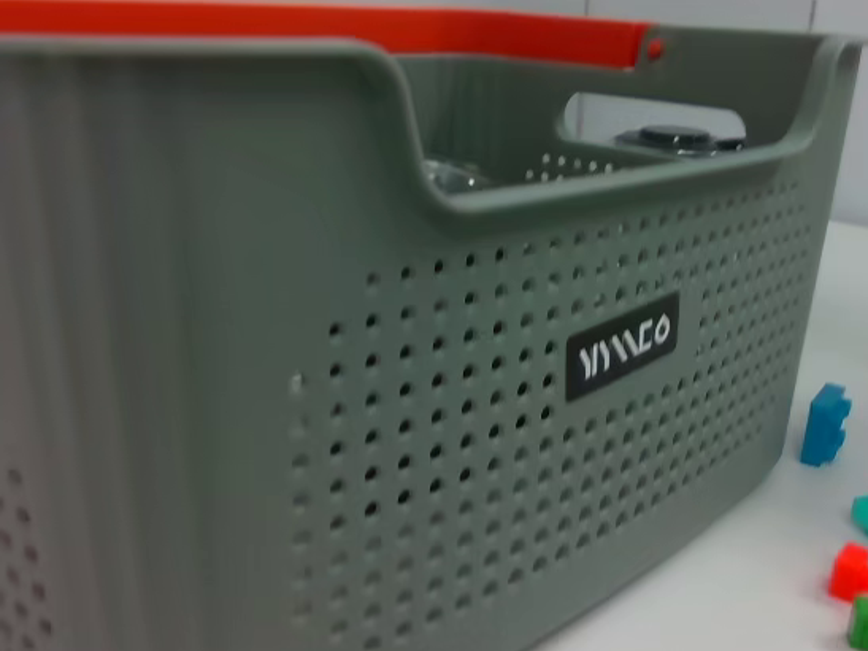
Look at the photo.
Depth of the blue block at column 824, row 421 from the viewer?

17.7 inches

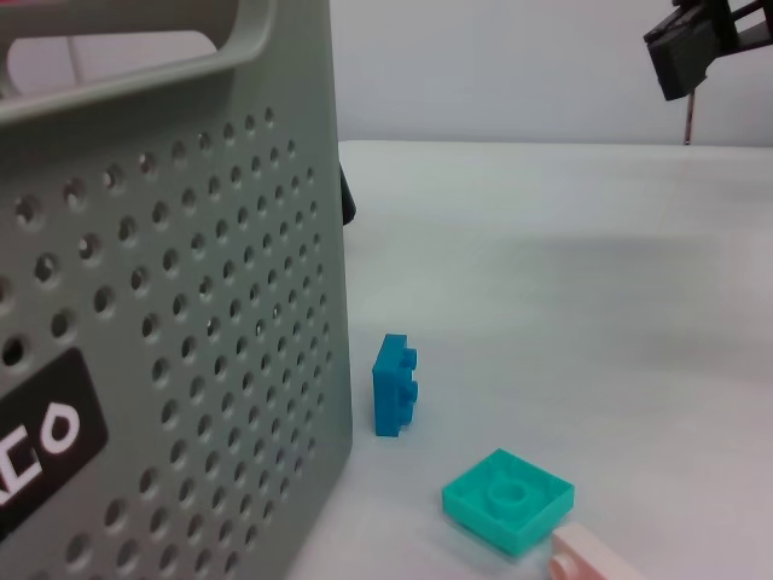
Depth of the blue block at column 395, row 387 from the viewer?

11.5 inches

